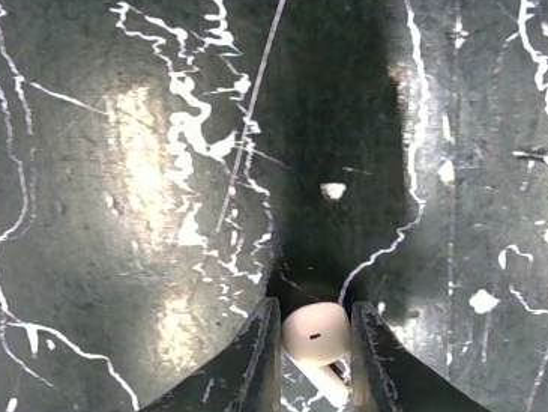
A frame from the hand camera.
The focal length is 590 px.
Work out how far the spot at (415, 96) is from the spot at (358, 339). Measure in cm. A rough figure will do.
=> 6 centimetres.
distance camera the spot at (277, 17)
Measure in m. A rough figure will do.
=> 0.13 metres.
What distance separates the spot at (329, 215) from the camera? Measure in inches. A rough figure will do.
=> 6 inches.
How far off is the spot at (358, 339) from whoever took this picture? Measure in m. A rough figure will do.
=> 0.12 metres.
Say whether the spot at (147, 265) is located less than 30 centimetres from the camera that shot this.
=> Yep.
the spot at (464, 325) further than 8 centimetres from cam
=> Yep.
